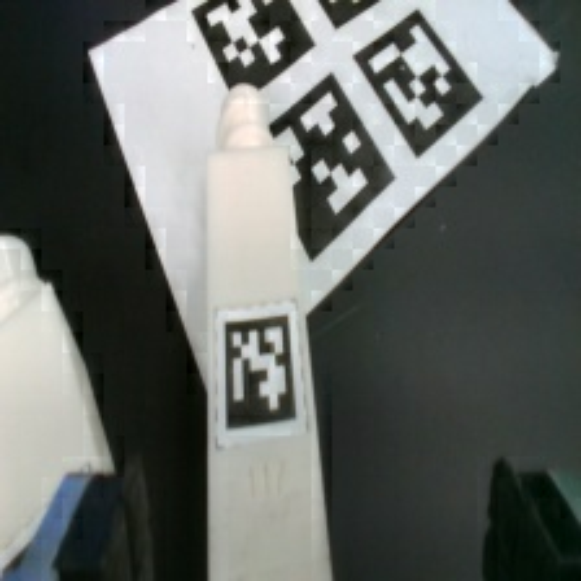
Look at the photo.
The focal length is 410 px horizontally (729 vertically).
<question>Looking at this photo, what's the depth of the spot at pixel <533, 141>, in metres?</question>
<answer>0.201 metres.</answer>
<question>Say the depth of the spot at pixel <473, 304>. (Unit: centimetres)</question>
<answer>16.9 centimetres.</answer>
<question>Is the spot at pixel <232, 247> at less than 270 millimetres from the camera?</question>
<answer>Yep.</answer>
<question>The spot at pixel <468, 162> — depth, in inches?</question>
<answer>7.7 inches.</answer>
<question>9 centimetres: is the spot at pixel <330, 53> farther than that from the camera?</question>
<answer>Yep.</answer>
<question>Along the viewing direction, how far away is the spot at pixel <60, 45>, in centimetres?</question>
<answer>20.9 centimetres.</answer>
